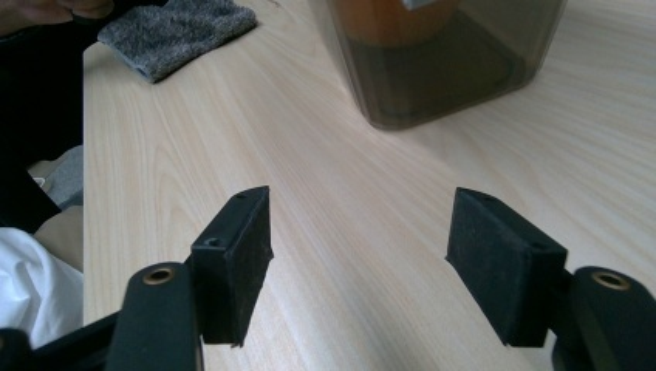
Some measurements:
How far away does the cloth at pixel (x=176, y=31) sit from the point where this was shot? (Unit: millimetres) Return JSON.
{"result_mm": 380}

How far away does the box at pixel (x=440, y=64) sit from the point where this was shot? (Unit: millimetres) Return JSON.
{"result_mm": 196}

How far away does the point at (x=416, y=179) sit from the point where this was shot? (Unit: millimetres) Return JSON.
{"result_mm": 201}

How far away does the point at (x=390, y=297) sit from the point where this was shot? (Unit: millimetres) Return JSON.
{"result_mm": 161}

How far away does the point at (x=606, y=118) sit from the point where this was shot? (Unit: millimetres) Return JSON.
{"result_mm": 195}

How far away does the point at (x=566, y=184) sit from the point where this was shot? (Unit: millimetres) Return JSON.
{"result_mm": 175}

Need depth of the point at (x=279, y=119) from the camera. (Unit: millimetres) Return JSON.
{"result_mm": 273}

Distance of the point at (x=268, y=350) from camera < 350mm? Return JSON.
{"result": true}

